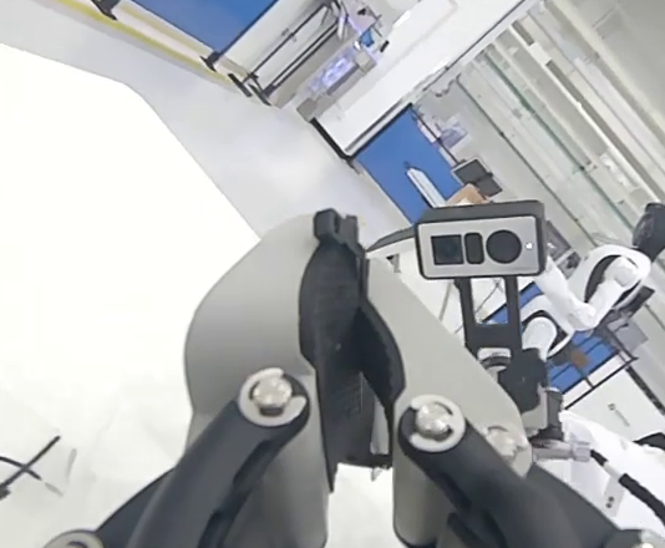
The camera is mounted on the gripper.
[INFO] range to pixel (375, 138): 5.58 meters
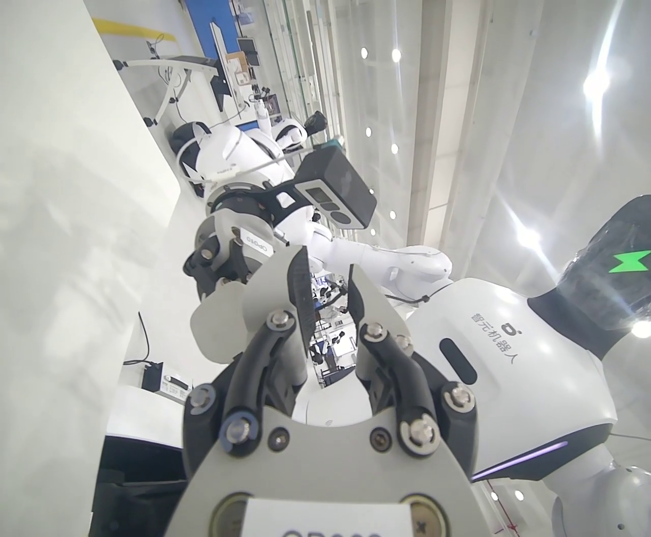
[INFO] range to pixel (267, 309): 0.10 meters
